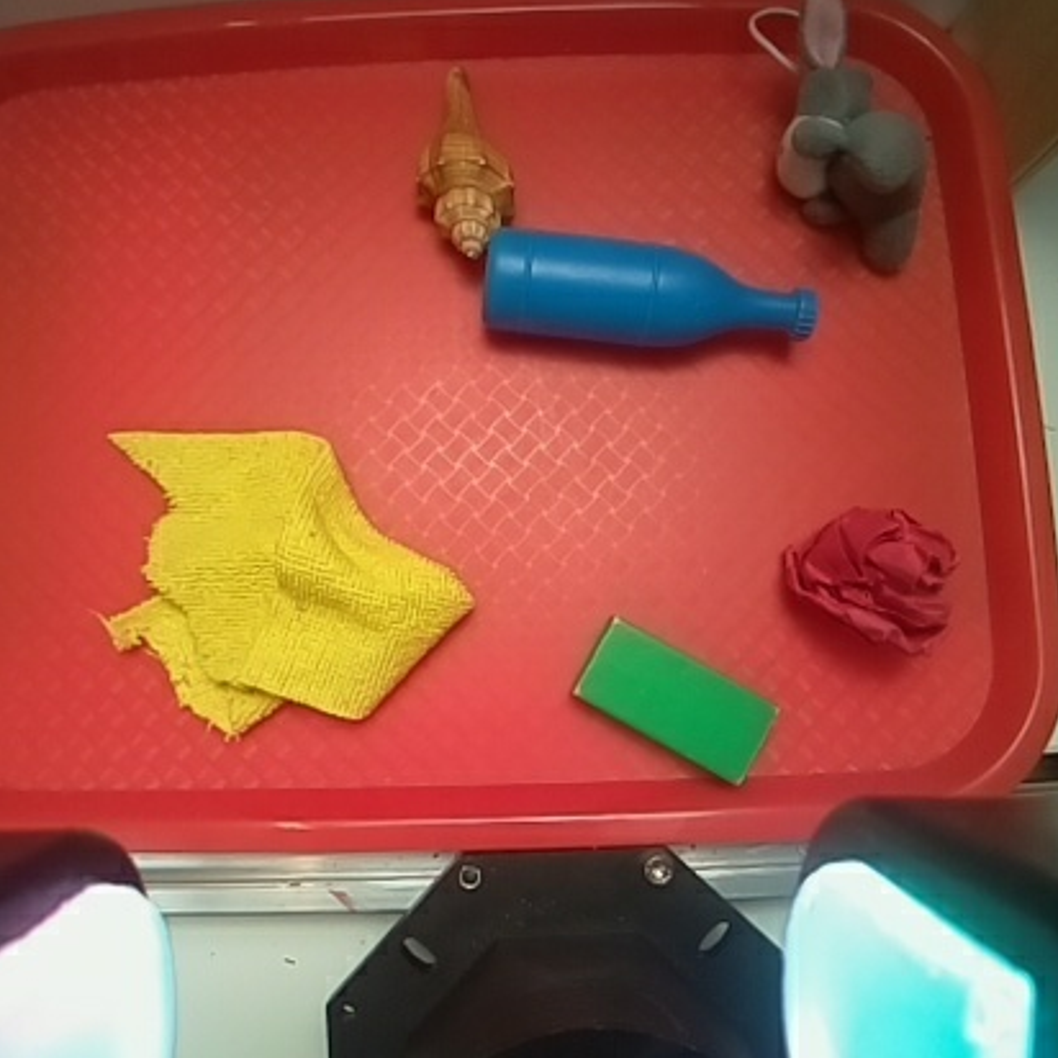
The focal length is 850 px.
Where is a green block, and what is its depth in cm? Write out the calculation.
Position in the image: (676, 697)
Edges: (655, 741), (699, 660)
Size in pixels = √((699 - 655)² + (741 - 660)²) = 92 px
Physical size ≈ 3.0 cm
Distance = focal length · physical size / size in pixels = 850 · 3.0 / 92 = 27.7 cm
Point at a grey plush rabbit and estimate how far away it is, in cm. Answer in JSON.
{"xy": [843, 134], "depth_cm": 26.8}
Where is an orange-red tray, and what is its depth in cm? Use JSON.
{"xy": [1, 260], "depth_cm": 30.6}
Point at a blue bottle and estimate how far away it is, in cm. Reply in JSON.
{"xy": [633, 291], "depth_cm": 27.5}
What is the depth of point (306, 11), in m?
0.304
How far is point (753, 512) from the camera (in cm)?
29.2
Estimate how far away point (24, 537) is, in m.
0.298
